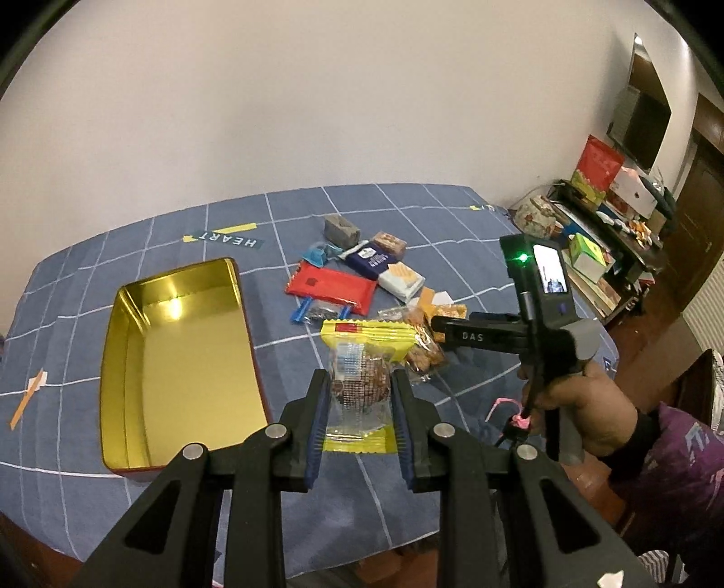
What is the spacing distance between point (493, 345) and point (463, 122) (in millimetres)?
605

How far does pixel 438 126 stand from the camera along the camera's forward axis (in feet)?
1.765

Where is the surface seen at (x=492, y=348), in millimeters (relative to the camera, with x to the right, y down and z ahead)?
(112, 35, 215)

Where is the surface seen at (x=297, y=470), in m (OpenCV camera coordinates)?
(-0.017, 0.043, 0.064)

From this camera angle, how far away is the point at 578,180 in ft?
2.556

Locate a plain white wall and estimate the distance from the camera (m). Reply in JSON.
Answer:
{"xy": [316, 91], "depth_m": 0.401}

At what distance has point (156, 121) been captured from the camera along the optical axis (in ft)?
1.027

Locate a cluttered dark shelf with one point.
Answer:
(602, 253)

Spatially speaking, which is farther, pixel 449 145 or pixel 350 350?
pixel 449 145

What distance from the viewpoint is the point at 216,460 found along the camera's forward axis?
6.5 cm

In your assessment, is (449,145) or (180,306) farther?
(449,145)

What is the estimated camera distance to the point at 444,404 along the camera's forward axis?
0.916 ft

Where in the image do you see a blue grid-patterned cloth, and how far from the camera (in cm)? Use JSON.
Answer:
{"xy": [407, 208], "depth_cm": 54.8}

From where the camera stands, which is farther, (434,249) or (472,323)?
(434,249)

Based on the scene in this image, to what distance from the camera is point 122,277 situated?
333 millimetres

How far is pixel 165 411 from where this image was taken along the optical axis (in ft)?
0.736

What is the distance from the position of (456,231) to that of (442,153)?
24.8 cm

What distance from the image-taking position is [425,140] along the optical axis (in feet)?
1.838

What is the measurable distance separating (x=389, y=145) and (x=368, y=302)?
408mm

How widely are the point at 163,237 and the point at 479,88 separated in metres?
0.764
